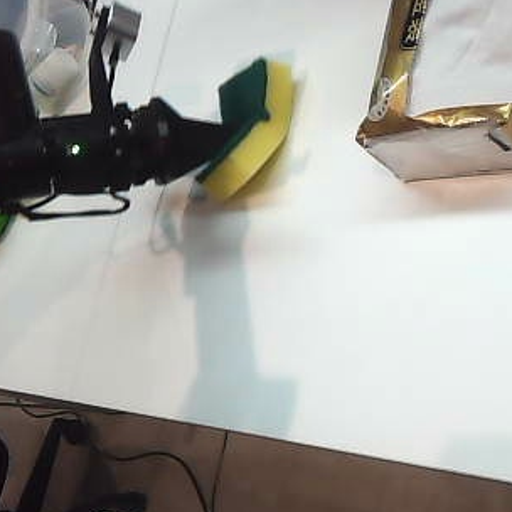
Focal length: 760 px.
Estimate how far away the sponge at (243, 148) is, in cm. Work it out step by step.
True size ~ 10.5 cm
Endpoints: (232, 196), (265, 62)
Apparent size = sqrt((265 - 232)**2 + (196 - 62)**2) = 138 px
Depth = focal length * true size / apparent size = 760 * 10.5 / 138 = 57.8 cm
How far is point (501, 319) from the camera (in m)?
0.422
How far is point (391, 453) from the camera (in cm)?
44.8
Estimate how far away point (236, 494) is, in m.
1.715
